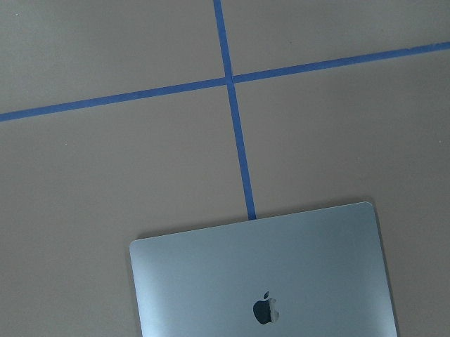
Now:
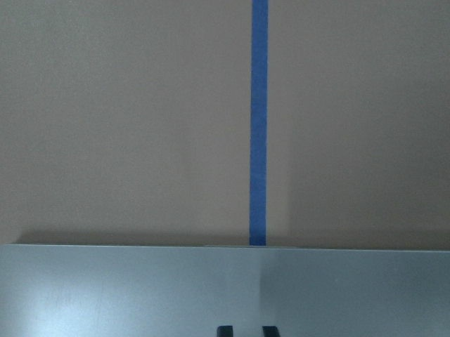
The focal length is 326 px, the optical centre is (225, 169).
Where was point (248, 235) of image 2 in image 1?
[247, 215]
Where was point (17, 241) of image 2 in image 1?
[138, 238]
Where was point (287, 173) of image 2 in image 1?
[261, 183]
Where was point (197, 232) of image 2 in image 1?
[223, 218]
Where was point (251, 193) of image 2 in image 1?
[245, 195]
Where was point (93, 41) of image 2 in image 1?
[155, 135]
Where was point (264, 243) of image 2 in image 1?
[256, 218]
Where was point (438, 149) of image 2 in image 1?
[328, 160]
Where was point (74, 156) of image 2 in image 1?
[156, 193]
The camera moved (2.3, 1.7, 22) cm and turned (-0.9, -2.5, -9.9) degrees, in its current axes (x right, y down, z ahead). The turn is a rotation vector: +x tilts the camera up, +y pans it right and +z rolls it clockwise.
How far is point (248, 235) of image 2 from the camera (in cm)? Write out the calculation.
In image 1: (247, 215)
Lens distortion: small
Without the rotation = (247, 215) rotated by (0.9, 2.5, 9.9) degrees = (253, 214)
Shift in y = 214 - 235 = -21 px
Pixels from centre = 214 - 169 = 45 px
Depth = (focal length · move down - pixels from centre · move ahead) / shift = (326 · 1.7 - 45 · 22) / (-21) = (554.2 - 990) / (-21) = -435.8 / (-21) = 20.8 cm
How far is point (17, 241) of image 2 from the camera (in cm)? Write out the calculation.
In image 1: (138, 238)
Lens distortion: small
Without the rotation = (138, 238) rotated by (0.9, 2.5, 9.9) degrees = (143, 217)
Shift in x = 143 - 17 = 126 px
Pixels from centre = 143 - 225 = -82 px
Depth = (focal length · move right - pixels from centre · move ahead) / shift = (326 · 2.3 - (-82) · 22) / 126 = (749.8 - (-1804)) / 126 = 2553.8 / 126 = 20.3 cm
